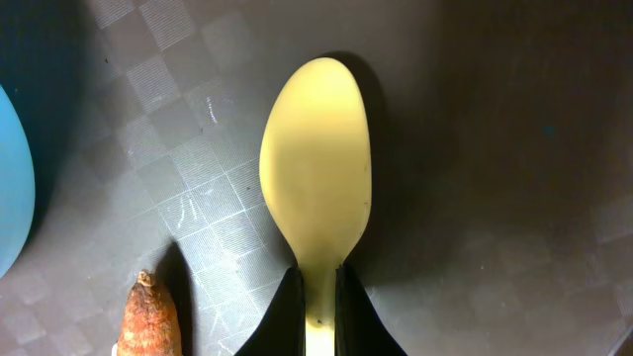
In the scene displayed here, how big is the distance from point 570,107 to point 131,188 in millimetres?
127

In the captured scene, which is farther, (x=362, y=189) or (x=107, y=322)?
(x=107, y=322)

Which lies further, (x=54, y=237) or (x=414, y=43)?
(x=54, y=237)

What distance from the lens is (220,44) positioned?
3.43 inches

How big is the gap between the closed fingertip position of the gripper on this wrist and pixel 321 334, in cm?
1.3

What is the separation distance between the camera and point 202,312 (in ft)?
0.35

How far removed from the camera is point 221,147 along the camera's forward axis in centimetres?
9.4

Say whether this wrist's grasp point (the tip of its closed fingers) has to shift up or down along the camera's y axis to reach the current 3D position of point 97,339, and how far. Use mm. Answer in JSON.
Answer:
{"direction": "down", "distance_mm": 23}

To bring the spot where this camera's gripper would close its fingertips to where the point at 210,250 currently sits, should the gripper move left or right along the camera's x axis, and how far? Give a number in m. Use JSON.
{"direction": "left", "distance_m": 0.032}

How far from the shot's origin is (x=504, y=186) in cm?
8.9

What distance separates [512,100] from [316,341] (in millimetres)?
88

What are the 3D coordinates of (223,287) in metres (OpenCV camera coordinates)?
(-0.029, 0.036, 0.104)

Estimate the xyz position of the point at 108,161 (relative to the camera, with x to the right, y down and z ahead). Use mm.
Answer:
(-63, -4, 97)

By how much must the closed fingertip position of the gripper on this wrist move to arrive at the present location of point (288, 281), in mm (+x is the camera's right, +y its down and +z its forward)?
(-6, -8, -12)

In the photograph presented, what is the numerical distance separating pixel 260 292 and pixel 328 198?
0.131ft

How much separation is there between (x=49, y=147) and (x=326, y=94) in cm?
8.7

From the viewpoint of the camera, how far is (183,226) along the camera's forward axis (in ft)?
0.33

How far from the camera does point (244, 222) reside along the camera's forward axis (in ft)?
0.32

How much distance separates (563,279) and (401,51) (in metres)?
0.08

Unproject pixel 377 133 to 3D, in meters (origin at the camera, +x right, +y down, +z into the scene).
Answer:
(0.018, -0.012, 0.089)

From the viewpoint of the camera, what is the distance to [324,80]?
84 millimetres

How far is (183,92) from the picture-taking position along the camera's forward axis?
9.1cm

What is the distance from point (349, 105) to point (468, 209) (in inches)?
1.78

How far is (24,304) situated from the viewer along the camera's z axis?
0.367ft
